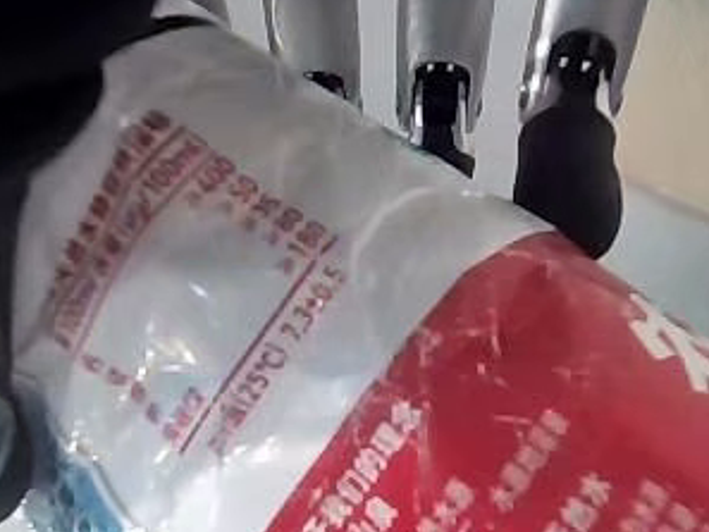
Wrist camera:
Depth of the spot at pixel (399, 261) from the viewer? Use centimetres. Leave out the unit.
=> 7.2
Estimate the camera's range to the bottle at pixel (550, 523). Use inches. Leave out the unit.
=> 2.5
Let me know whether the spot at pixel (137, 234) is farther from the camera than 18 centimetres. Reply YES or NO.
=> NO.
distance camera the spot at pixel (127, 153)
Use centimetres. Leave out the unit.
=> 7.5
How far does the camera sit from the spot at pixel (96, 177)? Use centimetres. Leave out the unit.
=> 7.5
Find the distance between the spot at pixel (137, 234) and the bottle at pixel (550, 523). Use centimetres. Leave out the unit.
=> 5.0
